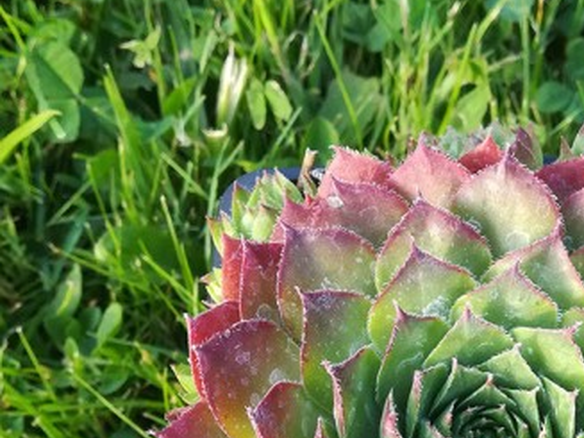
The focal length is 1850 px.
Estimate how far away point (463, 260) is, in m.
0.28
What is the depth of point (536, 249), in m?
0.27
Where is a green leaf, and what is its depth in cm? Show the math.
Location: (58, 84)
Edge pixels: (47, 43), (70, 140)
Apparent span = sqrt((70 - 47)^2 + (140 - 43)^2) = 100 px
Real span ≈ 2.2 cm
Depth = focal length * real span / apparent span = 1850 * 2.2 / 100 = 40.7 cm
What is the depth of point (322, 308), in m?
0.27
